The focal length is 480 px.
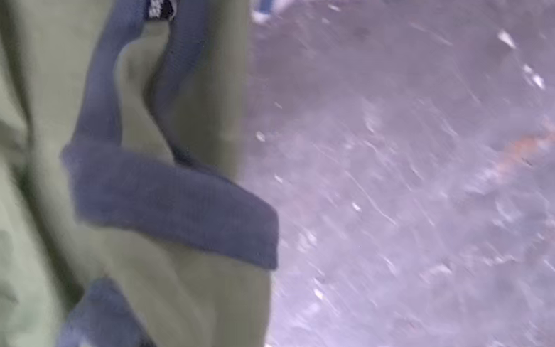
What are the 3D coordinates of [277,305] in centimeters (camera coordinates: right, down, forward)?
(-0.2, 5.5, 22.9)

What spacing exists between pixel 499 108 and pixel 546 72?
0.03 m

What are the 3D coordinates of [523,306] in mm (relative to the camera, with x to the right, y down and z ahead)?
(112, 56, 257)

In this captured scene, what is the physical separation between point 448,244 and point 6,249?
19.9 cm

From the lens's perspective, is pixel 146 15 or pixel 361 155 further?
pixel 361 155

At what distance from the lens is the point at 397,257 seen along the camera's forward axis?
0.24 m

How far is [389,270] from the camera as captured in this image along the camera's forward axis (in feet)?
0.79

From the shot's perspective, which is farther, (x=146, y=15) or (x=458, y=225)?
(x=458, y=225)

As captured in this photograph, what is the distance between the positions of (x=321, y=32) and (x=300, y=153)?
0.05m

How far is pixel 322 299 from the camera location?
234 mm

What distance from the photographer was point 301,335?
0.765ft

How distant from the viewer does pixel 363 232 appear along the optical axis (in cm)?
23.6

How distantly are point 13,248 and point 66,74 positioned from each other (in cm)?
7.1

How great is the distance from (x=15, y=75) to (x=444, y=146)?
196mm

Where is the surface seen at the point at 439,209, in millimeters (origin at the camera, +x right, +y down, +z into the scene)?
(73, 14, 244)

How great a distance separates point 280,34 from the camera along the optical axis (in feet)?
0.72

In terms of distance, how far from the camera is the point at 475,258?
0.819ft

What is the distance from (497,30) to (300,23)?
9.6 cm

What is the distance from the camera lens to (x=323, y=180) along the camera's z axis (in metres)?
0.23

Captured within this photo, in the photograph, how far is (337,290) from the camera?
0.24 metres
